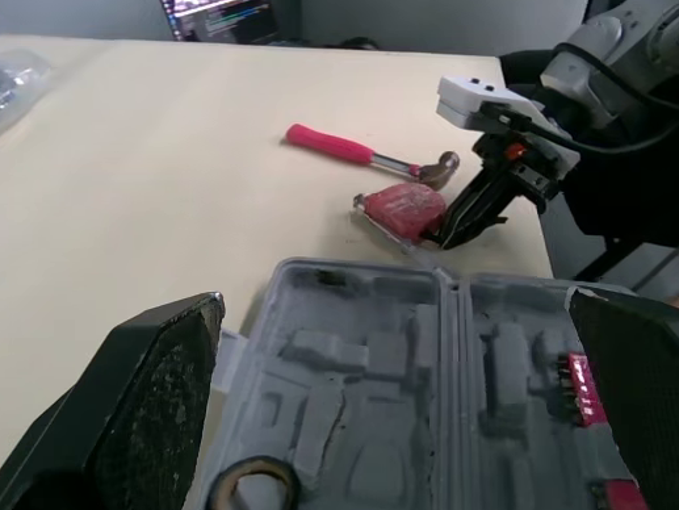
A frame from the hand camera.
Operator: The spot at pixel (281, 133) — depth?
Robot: 524 millimetres
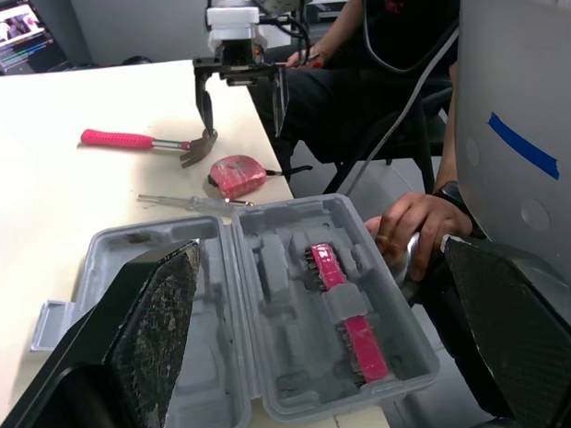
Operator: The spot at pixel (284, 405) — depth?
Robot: 215 millimetres
